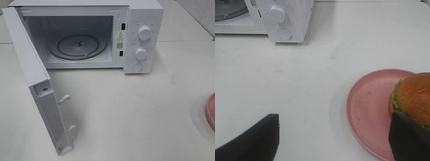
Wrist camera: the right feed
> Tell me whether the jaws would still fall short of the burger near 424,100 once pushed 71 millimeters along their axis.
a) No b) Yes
b
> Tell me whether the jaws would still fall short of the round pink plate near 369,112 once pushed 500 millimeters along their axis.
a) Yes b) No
b
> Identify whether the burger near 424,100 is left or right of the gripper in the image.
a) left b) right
b
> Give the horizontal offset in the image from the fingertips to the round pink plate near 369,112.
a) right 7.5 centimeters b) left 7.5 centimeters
a
